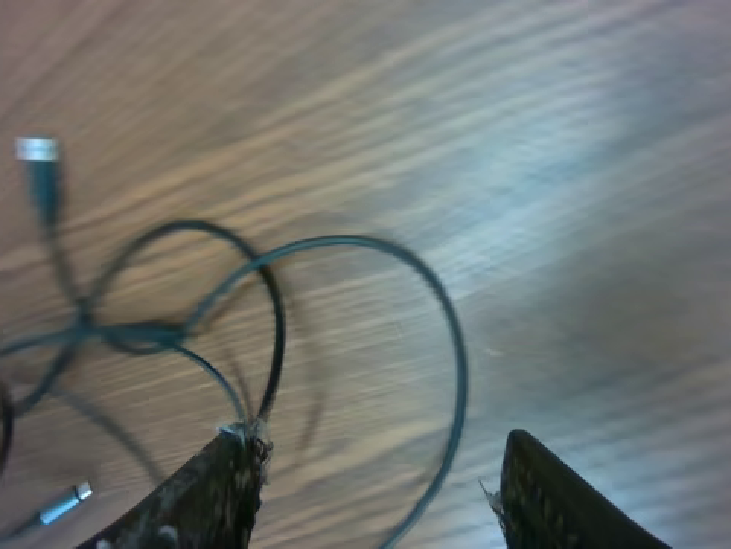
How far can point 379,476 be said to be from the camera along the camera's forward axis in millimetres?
240

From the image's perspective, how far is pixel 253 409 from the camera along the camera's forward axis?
263 millimetres

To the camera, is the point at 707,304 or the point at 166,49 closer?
the point at 707,304

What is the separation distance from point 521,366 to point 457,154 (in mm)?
96

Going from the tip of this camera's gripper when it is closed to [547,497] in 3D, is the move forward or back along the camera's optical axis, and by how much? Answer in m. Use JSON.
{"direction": "back", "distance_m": 0.026}

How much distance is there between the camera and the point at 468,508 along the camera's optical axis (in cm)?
22.6

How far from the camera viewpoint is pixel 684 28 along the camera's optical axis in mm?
180

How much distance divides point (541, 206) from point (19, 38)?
317 millimetres

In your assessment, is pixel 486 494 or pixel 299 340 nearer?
pixel 486 494

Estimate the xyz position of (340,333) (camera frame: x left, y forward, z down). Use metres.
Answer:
(0.012, 0.242, 0.028)

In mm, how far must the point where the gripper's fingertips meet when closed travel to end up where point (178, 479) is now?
39

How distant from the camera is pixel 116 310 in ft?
0.956

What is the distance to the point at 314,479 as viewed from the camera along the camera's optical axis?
254 millimetres

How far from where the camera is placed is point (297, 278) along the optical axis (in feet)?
0.812

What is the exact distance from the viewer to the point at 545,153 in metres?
0.201

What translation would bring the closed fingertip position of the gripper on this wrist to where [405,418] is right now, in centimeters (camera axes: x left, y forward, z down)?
(-1.5, 13.8, 3.4)

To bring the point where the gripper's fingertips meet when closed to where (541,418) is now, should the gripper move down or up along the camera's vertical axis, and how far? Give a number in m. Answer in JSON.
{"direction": "down", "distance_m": 0.028}

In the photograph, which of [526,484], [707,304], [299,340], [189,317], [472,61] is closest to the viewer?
[526,484]

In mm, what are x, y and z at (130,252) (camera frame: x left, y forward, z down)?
(132, 284, -12)

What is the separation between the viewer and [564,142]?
0.198 m

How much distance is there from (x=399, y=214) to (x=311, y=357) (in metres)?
0.084

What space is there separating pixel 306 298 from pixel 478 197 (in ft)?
0.316

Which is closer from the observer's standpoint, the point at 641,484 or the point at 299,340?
the point at 641,484

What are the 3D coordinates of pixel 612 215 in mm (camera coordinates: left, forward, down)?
(-100, 194, -24)

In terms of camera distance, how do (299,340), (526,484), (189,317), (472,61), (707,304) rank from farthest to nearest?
(189,317), (299,340), (472,61), (707,304), (526,484)

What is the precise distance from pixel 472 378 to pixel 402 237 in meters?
0.071

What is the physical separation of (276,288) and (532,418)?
0.136m
